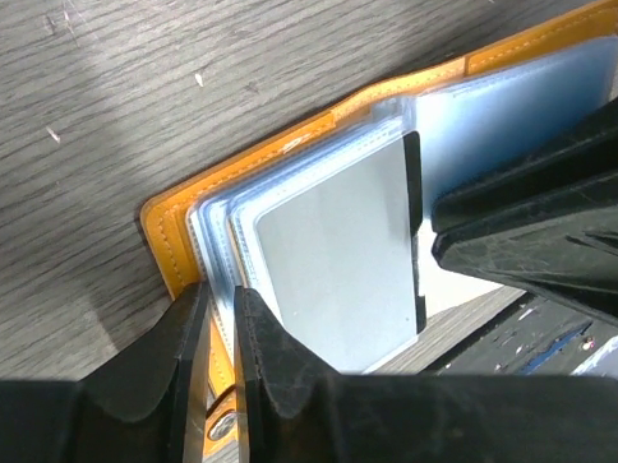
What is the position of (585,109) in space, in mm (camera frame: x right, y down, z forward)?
(83, -38, 181)

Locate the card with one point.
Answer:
(339, 253)

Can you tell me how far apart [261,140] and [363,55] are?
0.037m

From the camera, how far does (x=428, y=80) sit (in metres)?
0.161

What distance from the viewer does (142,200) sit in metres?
0.127

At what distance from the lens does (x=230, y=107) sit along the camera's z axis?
0.430 ft

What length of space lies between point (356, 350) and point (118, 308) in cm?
8.4

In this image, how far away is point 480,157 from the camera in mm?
174

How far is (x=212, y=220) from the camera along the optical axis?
0.132 m

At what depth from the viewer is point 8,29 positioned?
0.093m

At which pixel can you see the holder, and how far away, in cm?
(286, 157), 14.4 cm

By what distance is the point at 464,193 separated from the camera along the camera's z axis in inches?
6.74

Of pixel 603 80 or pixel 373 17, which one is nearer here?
pixel 373 17

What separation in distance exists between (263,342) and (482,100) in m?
0.100

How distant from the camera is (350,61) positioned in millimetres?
149

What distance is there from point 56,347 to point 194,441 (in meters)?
0.047

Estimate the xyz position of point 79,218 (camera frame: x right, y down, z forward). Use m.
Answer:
(-0.052, -0.003, 0.119)

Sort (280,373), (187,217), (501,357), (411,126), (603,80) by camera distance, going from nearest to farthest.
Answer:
(280,373)
(187,217)
(411,126)
(603,80)
(501,357)

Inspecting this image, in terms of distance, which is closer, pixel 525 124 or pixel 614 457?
pixel 614 457
